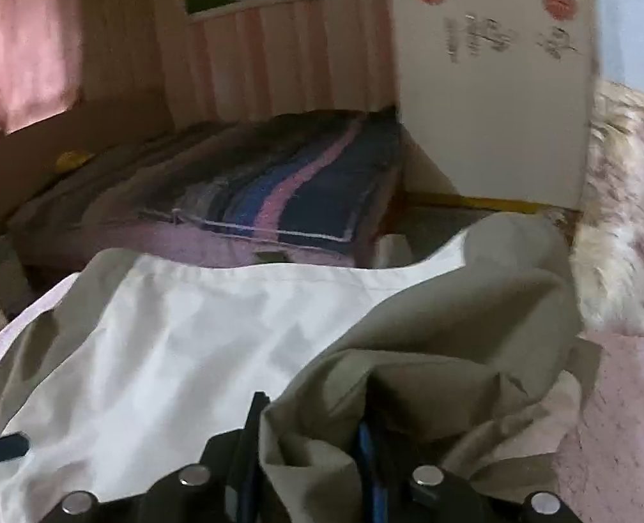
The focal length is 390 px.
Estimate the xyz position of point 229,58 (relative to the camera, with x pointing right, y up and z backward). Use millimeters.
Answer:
(-760, 1729, -2943)

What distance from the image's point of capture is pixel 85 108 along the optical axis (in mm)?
2463

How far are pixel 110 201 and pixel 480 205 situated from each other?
6.926 feet

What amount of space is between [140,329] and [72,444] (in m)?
0.129

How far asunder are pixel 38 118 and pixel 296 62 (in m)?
1.988

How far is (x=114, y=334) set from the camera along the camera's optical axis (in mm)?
320

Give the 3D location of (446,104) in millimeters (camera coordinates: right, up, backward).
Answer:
(746, 952, -2149)

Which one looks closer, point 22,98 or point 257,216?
point 257,216

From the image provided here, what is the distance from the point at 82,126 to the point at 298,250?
7.621ft

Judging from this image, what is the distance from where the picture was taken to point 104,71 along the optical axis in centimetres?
264.5

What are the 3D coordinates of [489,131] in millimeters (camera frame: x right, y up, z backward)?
(1003, 801, -2137)

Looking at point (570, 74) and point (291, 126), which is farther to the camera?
point (291, 126)

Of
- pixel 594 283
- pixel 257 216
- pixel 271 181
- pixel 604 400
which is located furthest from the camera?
pixel 271 181

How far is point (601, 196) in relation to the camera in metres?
0.350

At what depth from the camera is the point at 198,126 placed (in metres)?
3.111

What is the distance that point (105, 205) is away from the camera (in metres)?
1.597

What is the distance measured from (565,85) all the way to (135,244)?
2.419 meters

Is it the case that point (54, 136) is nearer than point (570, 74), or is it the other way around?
point (570, 74)

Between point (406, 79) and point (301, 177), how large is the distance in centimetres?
120.2

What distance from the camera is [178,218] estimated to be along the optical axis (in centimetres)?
135.8

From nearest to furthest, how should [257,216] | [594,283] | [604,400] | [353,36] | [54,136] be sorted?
[604,400] → [594,283] → [257,216] → [54,136] → [353,36]

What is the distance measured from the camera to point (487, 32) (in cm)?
184.5

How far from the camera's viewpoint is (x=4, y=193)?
184.1 cm
